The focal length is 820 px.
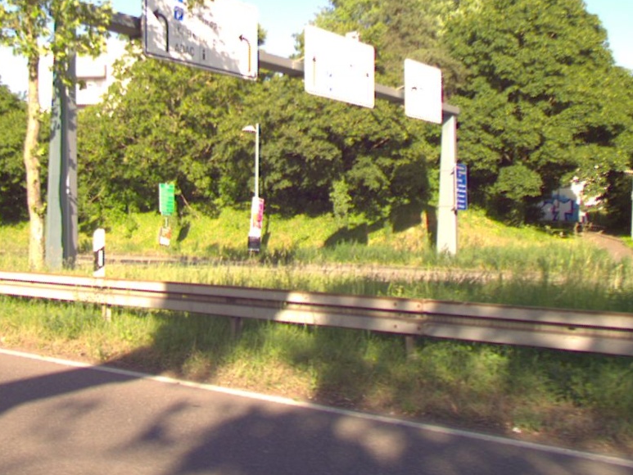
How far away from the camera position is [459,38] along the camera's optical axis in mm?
42614

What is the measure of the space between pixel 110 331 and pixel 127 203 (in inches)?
1682

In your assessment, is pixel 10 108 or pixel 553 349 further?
pixel 10 108

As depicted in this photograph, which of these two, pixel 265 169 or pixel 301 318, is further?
pixel 265 169

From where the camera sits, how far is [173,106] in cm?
4578

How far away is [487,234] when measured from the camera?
41.7 metres

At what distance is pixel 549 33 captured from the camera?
4027 cm

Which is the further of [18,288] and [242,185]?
[242,185]

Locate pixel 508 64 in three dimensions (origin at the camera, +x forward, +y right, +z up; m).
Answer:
(39.23, 8.71, 7.82)

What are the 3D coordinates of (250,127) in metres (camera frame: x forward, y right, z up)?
(40.25, -3.28, 5.29)

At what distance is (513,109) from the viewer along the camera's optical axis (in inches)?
1562

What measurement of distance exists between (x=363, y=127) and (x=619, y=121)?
1223 centimetres

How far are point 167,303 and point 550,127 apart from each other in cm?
3355

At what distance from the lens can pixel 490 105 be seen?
39373 millimetres

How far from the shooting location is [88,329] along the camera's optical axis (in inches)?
336

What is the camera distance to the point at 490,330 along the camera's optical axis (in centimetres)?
693

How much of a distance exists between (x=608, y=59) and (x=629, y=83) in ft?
5.41

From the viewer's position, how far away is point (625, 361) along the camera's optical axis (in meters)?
6.83

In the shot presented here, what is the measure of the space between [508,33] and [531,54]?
144 centimetres

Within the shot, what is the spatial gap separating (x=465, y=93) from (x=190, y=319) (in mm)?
41212

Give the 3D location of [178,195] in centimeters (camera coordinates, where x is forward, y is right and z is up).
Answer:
(4637, -796, 235)

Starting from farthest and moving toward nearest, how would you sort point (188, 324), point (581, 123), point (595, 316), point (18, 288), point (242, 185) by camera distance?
point (242, 185)
point (581, 123)
point (18, 288)
point (188, 324)
point (595, 316)

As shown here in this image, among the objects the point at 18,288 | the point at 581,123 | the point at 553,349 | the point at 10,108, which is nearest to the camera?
the point at 553,349
